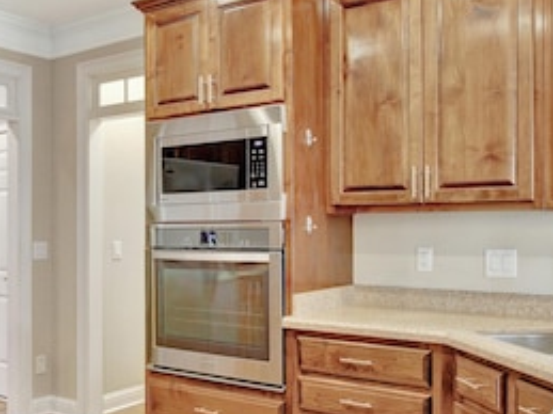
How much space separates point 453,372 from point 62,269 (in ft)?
9.33

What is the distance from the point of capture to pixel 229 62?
123 inches

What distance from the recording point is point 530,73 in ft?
9.27

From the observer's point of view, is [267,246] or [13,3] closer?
[267,246]

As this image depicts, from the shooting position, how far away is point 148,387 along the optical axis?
331 centimetres

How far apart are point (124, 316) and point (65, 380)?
0.63 metres

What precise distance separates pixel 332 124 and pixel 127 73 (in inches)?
65.7

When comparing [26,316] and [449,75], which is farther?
[26,316]

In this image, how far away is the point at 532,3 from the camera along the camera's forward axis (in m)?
2.82

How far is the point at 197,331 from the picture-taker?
10.4 ft

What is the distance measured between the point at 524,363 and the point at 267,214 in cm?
118

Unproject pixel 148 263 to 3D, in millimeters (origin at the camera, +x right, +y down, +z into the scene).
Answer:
(-637, 280, 3281)

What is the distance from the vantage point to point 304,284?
307cm

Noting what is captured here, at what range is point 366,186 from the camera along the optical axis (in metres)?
3.16

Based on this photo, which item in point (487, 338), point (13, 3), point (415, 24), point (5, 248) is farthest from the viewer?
point (5, 248)

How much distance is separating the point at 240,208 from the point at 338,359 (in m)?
0.77

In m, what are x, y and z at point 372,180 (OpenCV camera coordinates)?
(0.41, -0.11, 3.14)

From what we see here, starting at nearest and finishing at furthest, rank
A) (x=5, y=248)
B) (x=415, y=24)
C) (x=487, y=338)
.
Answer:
1. (x=487, y=338)
2. (x=415, y=24)
3. (x=5, y=248)

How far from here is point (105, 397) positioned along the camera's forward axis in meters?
4.60

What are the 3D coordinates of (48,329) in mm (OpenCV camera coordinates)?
(-1594, 856, 4530)

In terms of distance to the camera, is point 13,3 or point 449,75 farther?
point 13,3

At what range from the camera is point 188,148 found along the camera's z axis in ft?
10.5

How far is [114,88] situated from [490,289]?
262 cm
